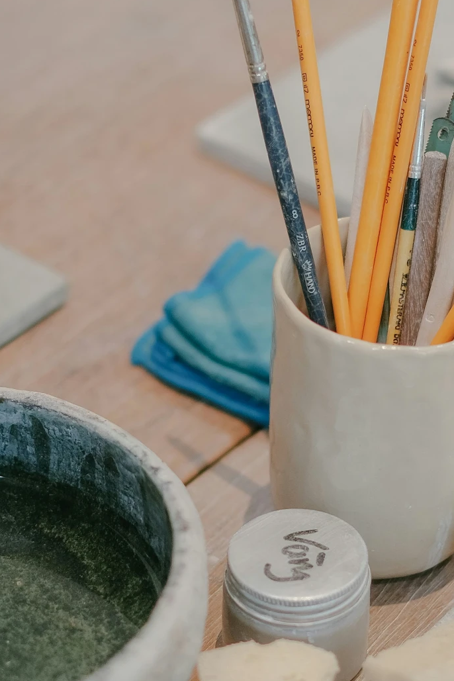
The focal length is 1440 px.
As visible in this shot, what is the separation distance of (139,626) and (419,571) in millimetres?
151

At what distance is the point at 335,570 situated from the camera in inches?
21.4

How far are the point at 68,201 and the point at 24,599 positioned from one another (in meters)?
0.40

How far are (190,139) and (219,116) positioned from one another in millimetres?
25

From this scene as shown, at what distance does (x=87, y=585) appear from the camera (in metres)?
0.55

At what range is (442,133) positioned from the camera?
57 centimetres

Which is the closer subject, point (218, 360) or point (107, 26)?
point (218, 360)

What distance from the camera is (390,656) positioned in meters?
0.53

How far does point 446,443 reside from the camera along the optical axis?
581mm

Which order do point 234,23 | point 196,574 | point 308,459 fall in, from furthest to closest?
1. point 234,23
2. point 308,459
3. point 196,574

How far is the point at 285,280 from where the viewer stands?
60 centimetres

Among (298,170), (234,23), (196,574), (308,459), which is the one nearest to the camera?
(196,574)

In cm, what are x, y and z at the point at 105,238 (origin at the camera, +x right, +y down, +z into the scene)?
(-7, -6, 87)

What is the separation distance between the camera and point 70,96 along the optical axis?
39.1 inches

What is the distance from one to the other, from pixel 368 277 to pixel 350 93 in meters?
0.40

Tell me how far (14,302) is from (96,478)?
25cm

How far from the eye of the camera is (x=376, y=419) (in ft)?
1.87

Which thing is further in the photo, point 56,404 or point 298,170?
point 298,170

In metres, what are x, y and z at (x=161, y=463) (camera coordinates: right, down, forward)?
(-0.02, 0.05, 0.53)

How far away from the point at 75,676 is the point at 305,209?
44cm

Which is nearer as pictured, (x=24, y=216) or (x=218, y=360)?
(x=218, y=360)

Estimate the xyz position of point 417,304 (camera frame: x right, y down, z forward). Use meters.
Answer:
(0.08, -0.02, 0.61)

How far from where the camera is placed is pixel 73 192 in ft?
2.97
